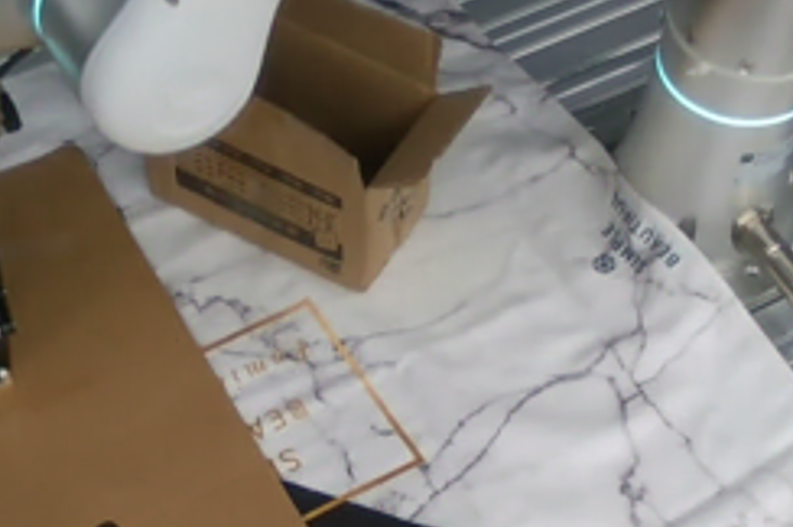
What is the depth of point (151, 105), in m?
0.77
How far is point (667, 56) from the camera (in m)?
1.09
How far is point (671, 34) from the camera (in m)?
1.07
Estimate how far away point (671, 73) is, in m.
1.09
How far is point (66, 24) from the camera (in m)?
0.77
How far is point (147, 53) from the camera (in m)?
0.74
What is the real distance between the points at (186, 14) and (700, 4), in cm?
44.0
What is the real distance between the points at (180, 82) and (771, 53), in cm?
46.5
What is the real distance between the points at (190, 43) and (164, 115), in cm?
4.4
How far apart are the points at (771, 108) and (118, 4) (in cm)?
53.3
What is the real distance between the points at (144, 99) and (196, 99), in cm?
3.0
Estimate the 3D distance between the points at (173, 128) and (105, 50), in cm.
5.8
